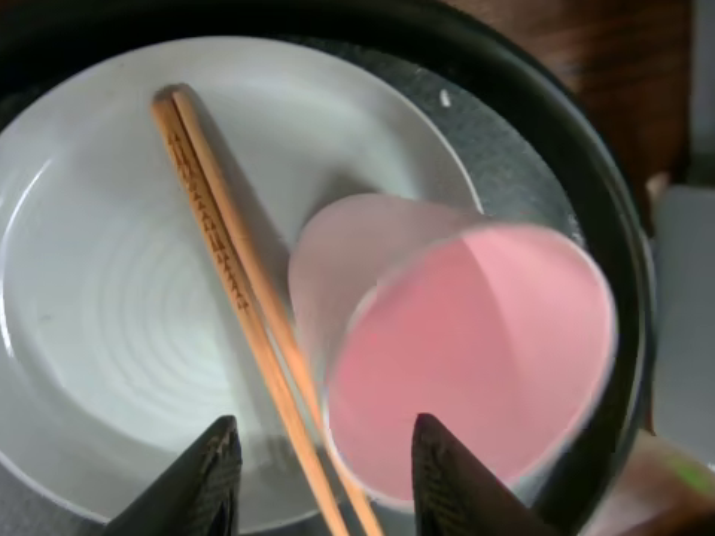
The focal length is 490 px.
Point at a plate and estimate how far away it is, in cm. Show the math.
Pixel: (99, 365)
Edges: (57, 503), (300, 47)
Span in pixels = √((300 - 57)² + (503 - 47)²) = 517 px
Physical span ≈ 18.1 cm
Distance = focal length · physical span / span in pixels = 490 · 18.1 / 517 = 17.2 cm
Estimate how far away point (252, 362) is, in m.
0.20
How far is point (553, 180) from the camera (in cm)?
20.4
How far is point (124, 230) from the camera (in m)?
0.17
